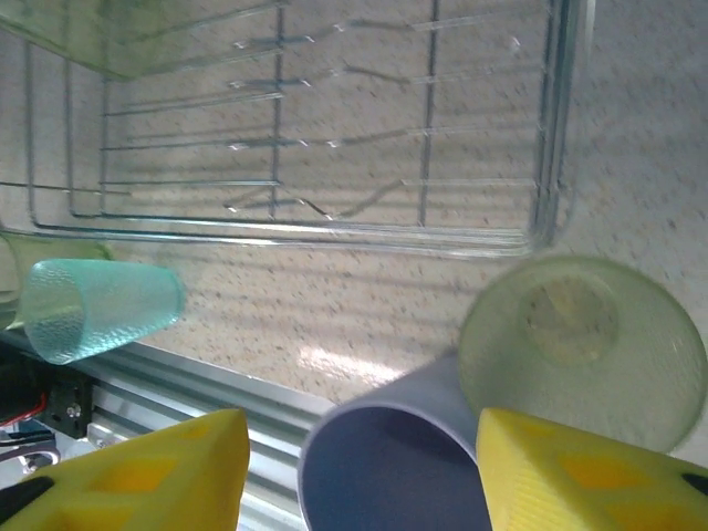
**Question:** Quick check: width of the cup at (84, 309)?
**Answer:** around 6.7cm

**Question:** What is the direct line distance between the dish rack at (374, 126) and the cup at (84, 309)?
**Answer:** around 23.4cm

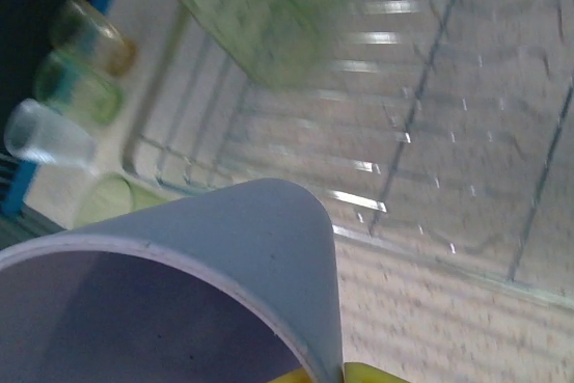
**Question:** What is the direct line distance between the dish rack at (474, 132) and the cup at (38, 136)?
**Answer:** around 51.3cm

